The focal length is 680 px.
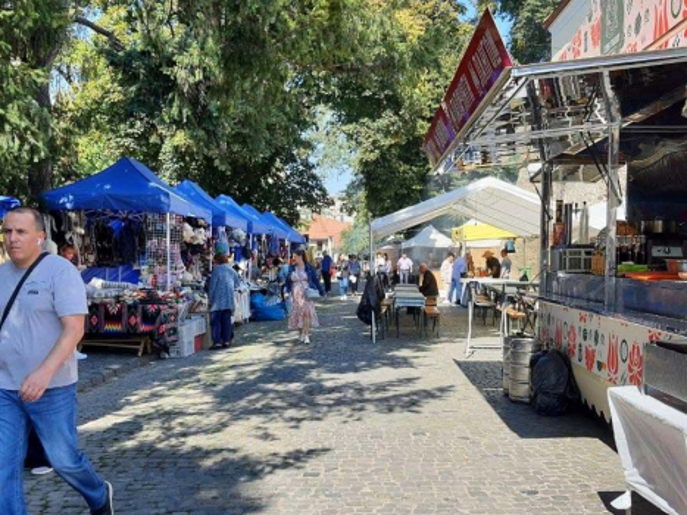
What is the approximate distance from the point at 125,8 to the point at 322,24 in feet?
16.4

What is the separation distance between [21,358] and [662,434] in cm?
320

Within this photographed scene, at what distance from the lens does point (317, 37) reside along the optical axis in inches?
418

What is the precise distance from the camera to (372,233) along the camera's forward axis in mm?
16672

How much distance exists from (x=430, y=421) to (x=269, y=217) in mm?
16820

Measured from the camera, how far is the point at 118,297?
10.5 meters

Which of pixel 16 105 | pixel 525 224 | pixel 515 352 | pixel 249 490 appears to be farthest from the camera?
pixel 525 224

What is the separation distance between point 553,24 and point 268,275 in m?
12.4

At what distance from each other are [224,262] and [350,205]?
29.9m

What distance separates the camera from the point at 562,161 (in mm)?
8121

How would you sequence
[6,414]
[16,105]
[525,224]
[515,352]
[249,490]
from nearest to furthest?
[6,414]
[249,490]
[515,352]
[16,105]
[525,224]

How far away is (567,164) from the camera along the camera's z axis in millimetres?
8263

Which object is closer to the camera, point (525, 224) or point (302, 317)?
point (302, 317)

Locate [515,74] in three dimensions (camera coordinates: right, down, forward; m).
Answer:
(1.06, -1.13, 4.20)

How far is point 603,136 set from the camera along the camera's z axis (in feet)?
22.2

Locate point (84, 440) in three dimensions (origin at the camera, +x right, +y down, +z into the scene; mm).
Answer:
(-2297, 1626, 5958)

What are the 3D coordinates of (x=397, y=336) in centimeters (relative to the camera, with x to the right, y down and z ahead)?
(107, 154, 1326)

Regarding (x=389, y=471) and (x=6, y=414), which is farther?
(x=389, y=471)

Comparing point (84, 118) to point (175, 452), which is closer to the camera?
point (175, 452)

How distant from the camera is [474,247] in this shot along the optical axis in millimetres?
33837

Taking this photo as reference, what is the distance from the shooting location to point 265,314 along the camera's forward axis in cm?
1722

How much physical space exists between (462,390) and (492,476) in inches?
125

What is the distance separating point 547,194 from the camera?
27.6ft
